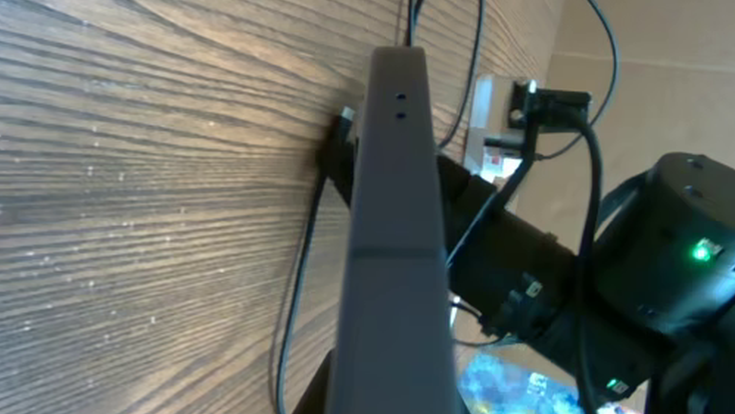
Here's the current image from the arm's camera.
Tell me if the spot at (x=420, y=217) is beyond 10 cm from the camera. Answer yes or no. No.
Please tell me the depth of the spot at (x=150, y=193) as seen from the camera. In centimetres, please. 19.8
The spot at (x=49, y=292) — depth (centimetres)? 17.0
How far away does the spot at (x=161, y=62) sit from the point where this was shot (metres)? 0.187
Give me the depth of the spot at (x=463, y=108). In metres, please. 0.506
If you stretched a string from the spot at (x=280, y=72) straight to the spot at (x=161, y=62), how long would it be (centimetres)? 7.3
